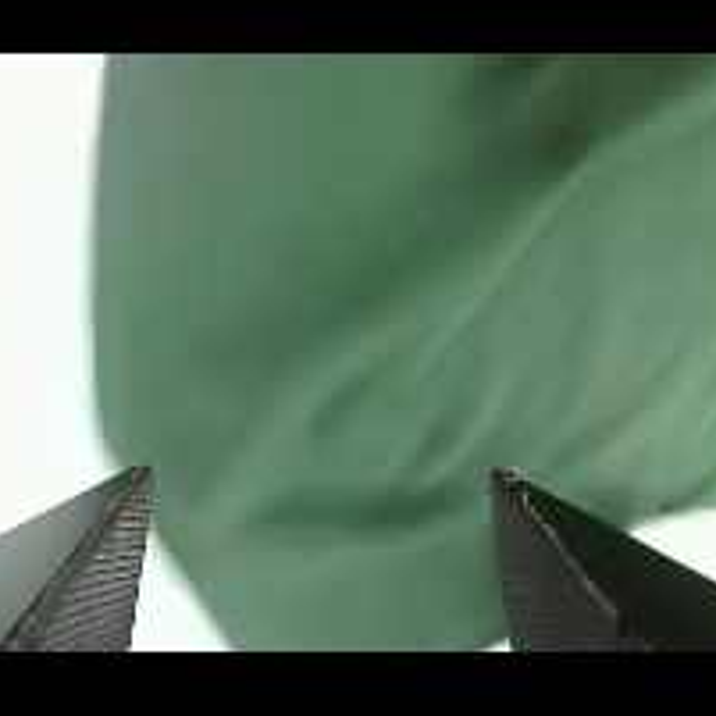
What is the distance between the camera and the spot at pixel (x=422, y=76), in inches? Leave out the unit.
9.2
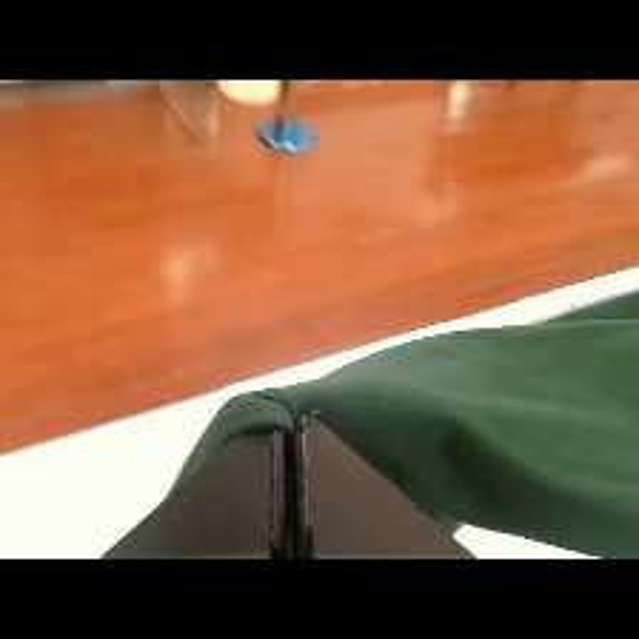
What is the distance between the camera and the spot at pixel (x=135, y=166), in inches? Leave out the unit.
49.0
